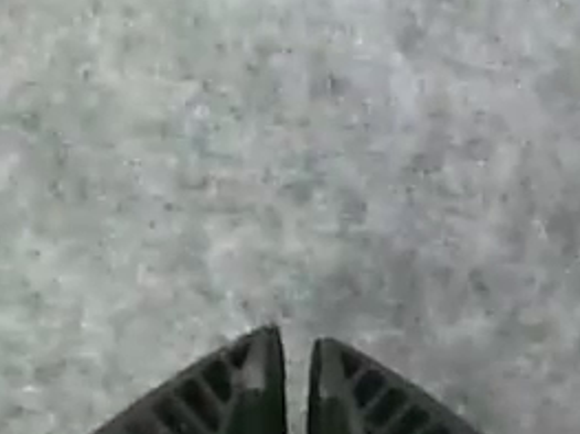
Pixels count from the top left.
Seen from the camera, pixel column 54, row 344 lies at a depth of 5.5 inches.
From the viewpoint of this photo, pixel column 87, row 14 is 5.6 inches away.
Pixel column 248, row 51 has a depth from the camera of 5.6 inches.
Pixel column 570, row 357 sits 5.3 inches from the camera.
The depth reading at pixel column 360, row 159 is 5.5 inches.
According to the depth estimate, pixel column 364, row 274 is 5.4 inches from the camera.
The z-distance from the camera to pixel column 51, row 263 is 5.5 inches.
